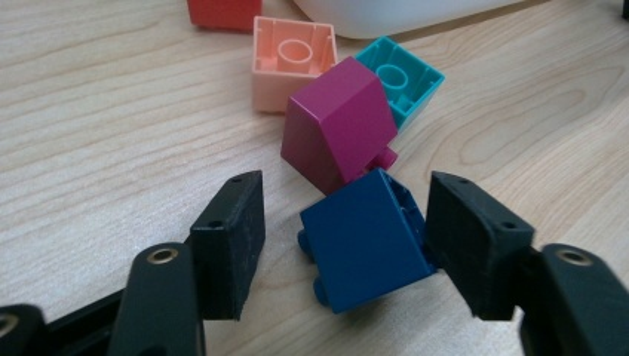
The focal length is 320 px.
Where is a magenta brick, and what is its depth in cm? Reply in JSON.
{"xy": [337, 134], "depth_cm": 10.0}
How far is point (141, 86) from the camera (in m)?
0.129
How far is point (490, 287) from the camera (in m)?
0.065
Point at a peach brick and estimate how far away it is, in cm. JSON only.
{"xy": [292, 63], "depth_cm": 11.9}
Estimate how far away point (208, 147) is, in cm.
12.1
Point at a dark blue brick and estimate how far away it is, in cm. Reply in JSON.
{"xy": [367, 248], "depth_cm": 8.6}
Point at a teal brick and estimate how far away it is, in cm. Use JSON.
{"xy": [398, 79], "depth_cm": 12.9}
